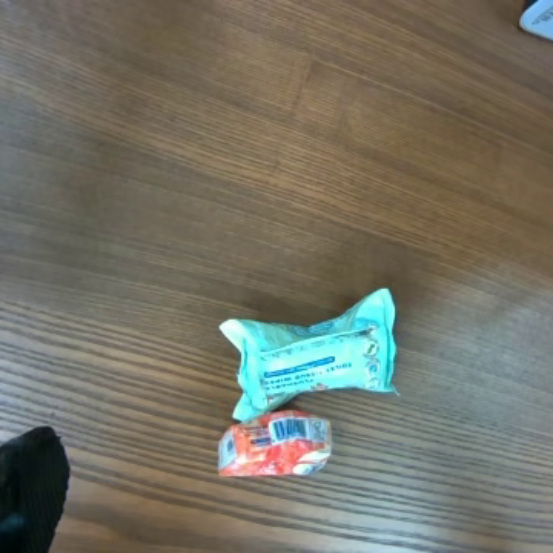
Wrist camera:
Looking at the gripper camera image, is the orange packet located at x=277, y=446 wider than 1.1 in? Yes.
In the wrist camera's frame, what's the left/right, up/down and forward/back translation from the orange packet located at x=277, y=446 to the teal packet located at x=315, y=354? Right: 1.0 in / up: 2.4 in / forward: 0.1 in.
